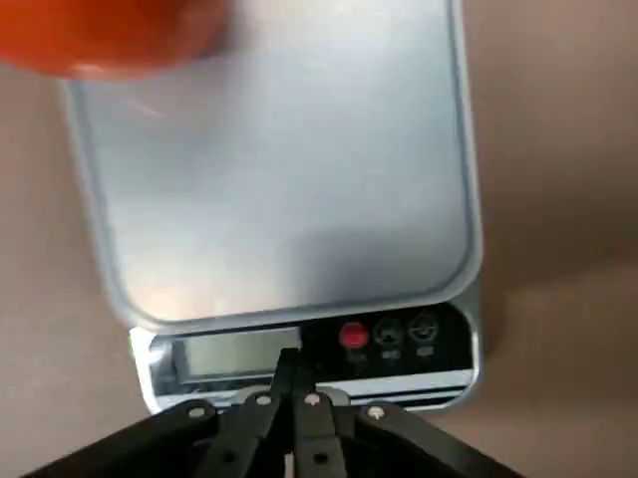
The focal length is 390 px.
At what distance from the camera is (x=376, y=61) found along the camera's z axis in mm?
136

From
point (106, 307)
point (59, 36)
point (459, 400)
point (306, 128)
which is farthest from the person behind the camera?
point (106, 307)

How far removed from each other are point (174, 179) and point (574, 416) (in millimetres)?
213

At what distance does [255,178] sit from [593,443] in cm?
20.5

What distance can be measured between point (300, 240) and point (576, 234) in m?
0.128

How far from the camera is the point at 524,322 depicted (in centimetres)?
18.2

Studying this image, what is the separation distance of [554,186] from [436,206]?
0.235 feet

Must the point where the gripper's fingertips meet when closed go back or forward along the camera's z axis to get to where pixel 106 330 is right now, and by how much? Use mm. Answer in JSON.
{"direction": "forward", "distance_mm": 36}

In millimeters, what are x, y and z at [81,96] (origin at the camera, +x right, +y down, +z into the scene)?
(-88, -55, 141)

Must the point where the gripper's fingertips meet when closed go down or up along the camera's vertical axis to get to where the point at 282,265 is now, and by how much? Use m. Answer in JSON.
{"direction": "up", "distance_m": 0.043}

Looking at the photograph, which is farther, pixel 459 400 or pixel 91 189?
pixel 459 400

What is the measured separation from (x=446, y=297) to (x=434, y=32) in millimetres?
95

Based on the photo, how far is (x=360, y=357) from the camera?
16.8 cm

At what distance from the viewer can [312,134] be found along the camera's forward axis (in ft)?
0.460

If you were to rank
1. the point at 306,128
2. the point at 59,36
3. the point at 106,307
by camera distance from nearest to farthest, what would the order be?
the point at 59,36 < the point at 306,128 < the point at 106,307

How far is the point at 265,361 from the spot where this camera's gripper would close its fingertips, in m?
0.021

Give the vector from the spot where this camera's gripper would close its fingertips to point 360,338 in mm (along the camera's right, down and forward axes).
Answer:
(25, -11, 9)

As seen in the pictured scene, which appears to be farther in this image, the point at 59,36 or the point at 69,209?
the point at 69,209

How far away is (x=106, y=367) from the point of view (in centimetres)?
19.5

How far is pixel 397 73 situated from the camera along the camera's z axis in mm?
136

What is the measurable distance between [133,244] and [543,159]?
17.8cm

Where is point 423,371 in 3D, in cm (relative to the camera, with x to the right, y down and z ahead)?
(4.4, 5.5, 16.7)

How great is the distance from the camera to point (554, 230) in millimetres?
175

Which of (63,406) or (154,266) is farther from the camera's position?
(63,406)

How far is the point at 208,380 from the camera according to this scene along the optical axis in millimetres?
173

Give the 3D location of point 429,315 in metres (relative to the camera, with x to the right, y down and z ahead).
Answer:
(0.046, 0.030, 0.164)

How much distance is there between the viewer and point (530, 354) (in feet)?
0.602
